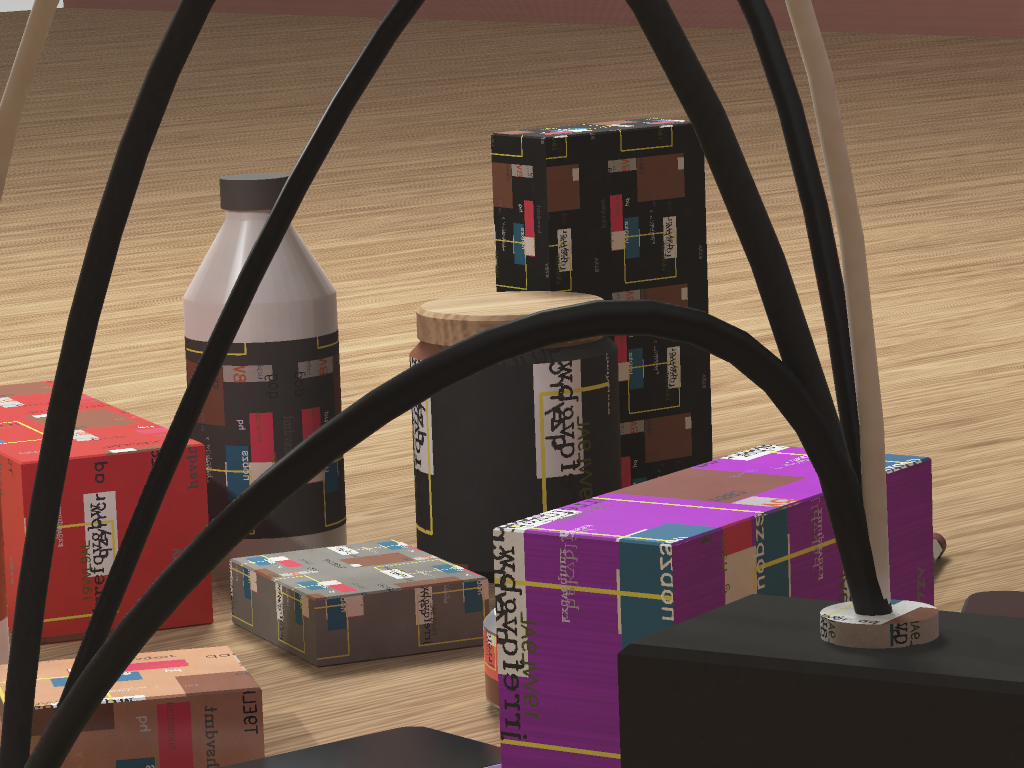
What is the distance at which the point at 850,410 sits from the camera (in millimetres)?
798

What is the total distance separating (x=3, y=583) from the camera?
1.356m

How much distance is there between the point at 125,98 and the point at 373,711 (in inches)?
122.12

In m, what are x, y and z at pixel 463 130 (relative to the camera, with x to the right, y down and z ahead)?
(-0.049, -0.254, 3.811)

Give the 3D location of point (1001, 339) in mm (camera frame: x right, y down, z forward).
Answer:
(287, -26, 2235)

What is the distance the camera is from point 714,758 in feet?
2.561

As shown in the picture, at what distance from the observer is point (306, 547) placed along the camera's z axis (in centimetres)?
162.8

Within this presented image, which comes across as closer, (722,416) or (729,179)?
(729,179)

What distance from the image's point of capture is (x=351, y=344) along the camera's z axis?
2311 millimetres

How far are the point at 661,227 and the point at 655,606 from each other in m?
0.533

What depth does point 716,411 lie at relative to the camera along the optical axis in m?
2.010

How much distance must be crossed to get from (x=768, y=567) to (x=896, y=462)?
9.7 cm

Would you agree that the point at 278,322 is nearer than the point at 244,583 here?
No

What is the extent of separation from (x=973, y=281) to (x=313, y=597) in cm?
113.9

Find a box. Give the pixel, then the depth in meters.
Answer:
(358, 602), 1.444 meters

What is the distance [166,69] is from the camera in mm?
884

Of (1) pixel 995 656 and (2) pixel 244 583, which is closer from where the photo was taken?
(1) pixel 995 656

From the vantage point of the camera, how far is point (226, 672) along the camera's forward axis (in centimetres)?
131.7
